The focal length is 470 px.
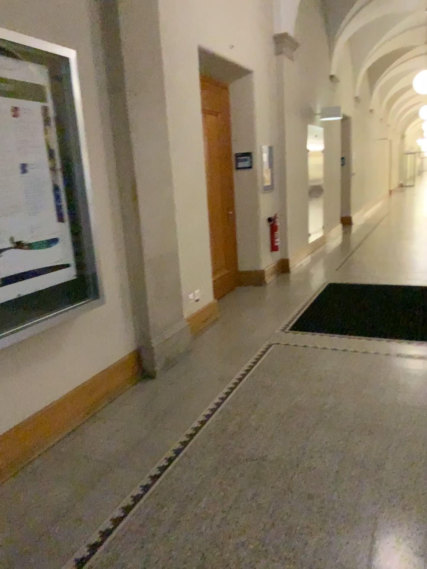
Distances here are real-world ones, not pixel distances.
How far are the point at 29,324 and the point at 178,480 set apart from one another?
1.10 m

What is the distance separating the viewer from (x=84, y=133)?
9.08 ft

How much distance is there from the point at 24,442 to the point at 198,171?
2768mm

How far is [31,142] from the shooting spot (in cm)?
247

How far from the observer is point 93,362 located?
3145 millimetres

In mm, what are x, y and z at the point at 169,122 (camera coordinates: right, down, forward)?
(-366, -1310, 3949)

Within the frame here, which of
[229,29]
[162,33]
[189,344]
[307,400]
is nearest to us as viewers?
[307,400]

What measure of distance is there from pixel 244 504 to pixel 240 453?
0.40 m

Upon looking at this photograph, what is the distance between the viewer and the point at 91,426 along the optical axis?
9.53ft

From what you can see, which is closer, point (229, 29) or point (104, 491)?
point (104, 491)

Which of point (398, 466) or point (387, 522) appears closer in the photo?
point (387, 522)

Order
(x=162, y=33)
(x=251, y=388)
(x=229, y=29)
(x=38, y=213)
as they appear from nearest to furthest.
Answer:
(x=38, y=213), (x=251, y=388), (x=162, y=33), (x=229, y=29)

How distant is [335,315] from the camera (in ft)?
16.0

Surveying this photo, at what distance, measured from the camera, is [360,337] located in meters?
4.20

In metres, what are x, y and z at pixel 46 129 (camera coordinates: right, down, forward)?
(-0.91, -0.82, 2.57)

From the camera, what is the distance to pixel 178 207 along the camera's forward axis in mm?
4152

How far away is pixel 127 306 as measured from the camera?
3465 millimetres

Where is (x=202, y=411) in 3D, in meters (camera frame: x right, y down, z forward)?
(-0.06, 0.85, 2.99)

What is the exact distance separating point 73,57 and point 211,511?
8.05 ft

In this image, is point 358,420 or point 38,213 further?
point 358,420

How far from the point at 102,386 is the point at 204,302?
168 centimetres

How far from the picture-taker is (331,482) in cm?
225

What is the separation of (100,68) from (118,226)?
1.04 m
